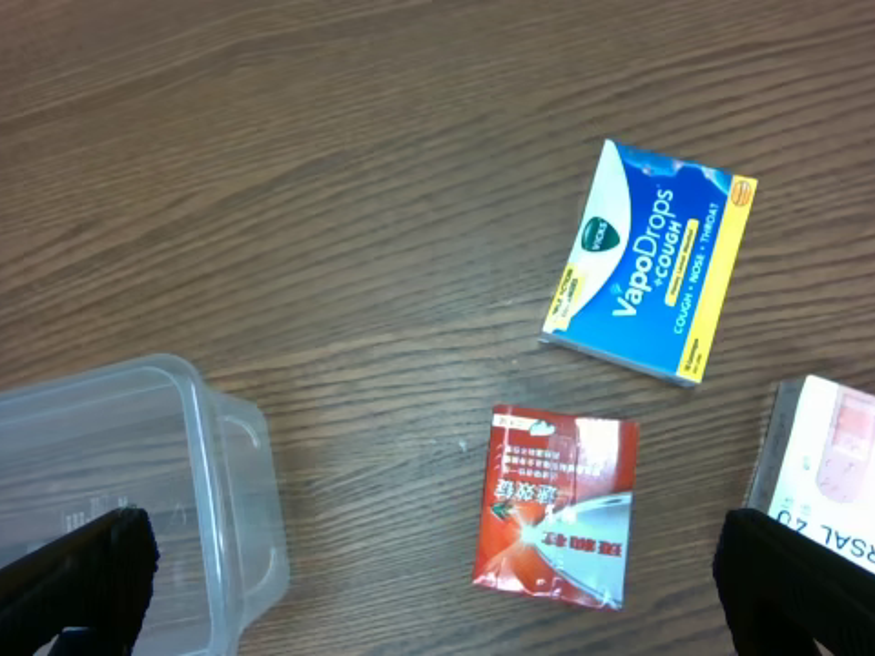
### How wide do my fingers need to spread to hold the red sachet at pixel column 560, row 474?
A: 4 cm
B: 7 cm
B

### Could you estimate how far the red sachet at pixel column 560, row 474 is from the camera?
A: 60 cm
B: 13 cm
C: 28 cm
C

